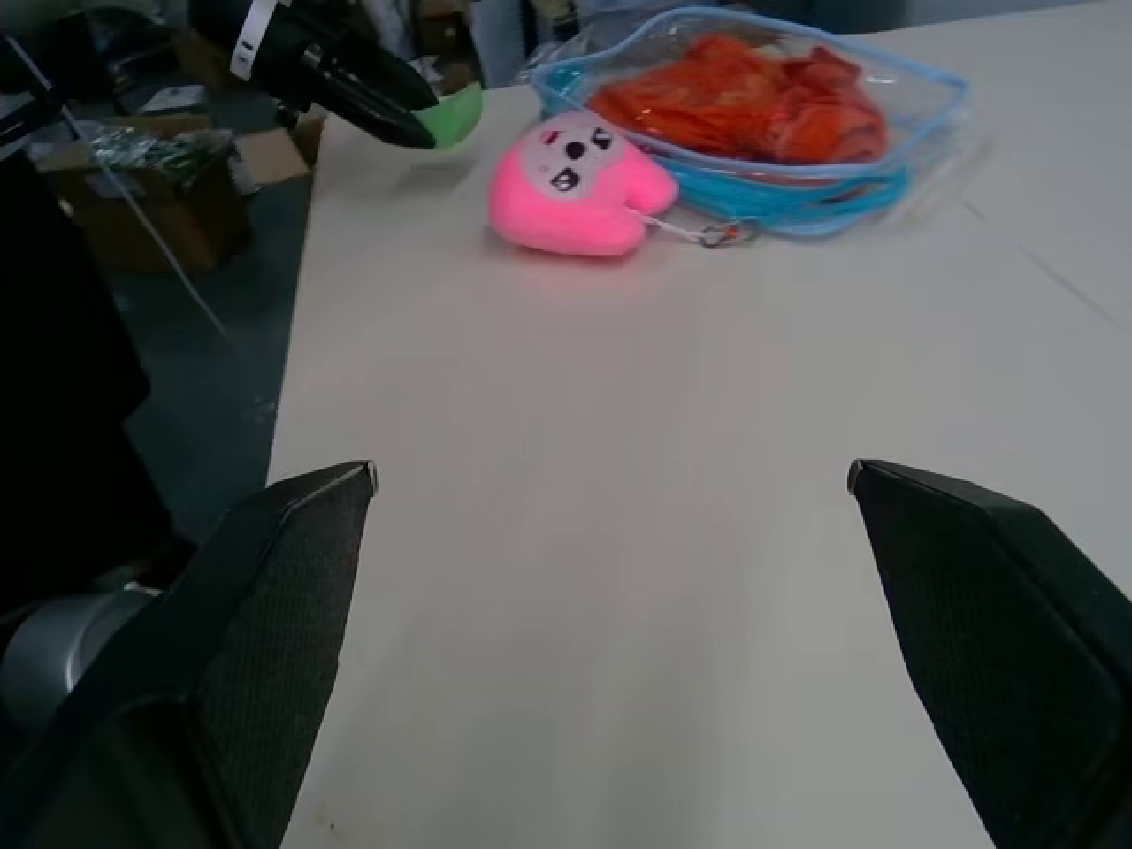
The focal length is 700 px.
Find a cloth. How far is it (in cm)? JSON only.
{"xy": [729, 101], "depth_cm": 44.0}
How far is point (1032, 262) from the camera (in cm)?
36.6
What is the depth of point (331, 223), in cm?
44.8
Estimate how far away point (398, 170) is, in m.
0.50
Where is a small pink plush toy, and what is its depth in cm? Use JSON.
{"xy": [575, 186], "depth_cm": 36.9}
